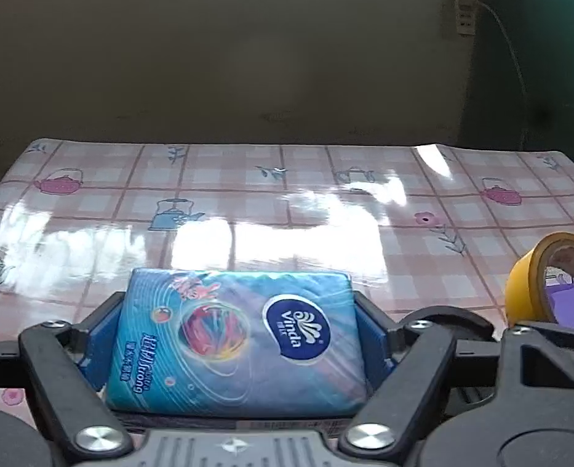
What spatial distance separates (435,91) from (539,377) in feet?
4.260

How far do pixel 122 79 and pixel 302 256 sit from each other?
0.830 m

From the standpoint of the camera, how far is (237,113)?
1.173 m

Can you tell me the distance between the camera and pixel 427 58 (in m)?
1.179

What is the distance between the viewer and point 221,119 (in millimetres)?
1174

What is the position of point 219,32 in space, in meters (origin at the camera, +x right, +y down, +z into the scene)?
(-0.159, -0.486, 1.039)

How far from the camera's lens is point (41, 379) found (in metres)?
0.074

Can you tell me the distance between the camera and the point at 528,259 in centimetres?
15.6

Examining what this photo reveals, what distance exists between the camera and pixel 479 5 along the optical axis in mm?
1075

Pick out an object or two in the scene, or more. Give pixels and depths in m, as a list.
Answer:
- blue Vinda tissue pack (240,341): 0.127 m

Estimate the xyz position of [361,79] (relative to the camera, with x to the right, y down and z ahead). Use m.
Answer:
(0.206, -0.408, 1.183)

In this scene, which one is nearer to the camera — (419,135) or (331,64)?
(331,64)

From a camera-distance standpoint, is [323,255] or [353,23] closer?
[323,255]

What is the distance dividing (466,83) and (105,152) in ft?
3.529

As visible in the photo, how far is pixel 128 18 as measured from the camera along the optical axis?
38.03 inches

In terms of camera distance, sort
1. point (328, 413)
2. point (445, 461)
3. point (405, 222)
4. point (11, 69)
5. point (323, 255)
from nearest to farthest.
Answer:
point (445, 461) < point (328, 413) < point (323, 255) < point (405, 222) < point (11, 69)

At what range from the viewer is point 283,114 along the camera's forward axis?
1.201m

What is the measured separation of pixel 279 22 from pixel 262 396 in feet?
3.575
